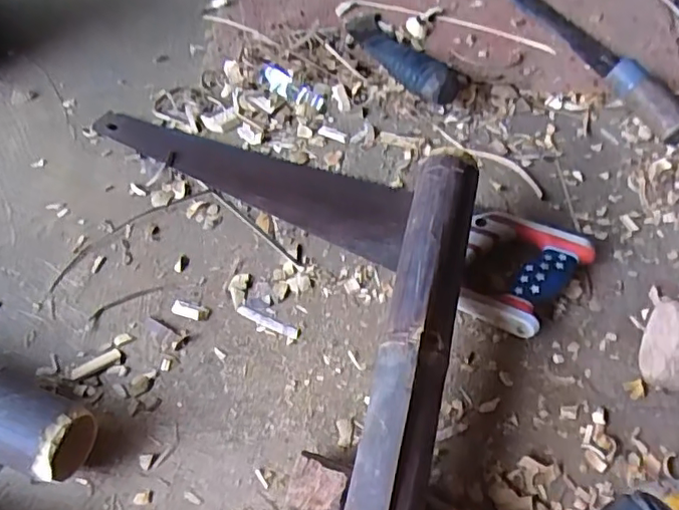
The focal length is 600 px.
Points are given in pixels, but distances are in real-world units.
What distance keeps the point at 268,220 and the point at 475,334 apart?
0.22 meters

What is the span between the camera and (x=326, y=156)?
0.64 meters

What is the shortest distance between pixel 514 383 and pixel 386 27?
0.47m

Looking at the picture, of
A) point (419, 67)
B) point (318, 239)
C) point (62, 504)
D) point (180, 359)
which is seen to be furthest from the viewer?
point (419, 67)

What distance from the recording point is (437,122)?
2.159 ft

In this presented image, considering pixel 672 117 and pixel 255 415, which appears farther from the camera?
pixel 672 117

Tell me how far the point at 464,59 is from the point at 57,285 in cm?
51.6

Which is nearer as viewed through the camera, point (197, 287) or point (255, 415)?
point (255, 415)

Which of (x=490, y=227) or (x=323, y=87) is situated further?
(x=323, y=87)

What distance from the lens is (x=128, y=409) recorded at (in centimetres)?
49.0

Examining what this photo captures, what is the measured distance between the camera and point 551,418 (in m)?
0.49

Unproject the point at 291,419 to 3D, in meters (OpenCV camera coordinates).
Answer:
(-0.039, 0.134, 0.488)

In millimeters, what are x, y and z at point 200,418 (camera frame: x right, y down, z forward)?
(-114, 133, 489)

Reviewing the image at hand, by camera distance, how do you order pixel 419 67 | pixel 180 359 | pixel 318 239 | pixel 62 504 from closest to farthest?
pixel 62 504
pixel 180 359
pixel 318 239
pixel 419 67

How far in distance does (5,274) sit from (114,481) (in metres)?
0.23

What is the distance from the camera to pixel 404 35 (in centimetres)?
73.5

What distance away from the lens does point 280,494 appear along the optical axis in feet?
1.49

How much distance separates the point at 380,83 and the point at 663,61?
330 mm

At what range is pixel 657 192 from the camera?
60.7 centimetres

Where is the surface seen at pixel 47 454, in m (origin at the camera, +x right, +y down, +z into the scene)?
(-0.204, 0.139, 0.418)

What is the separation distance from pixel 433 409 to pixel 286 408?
0.14 m

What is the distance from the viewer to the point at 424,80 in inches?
24.52

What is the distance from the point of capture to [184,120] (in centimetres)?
65.6
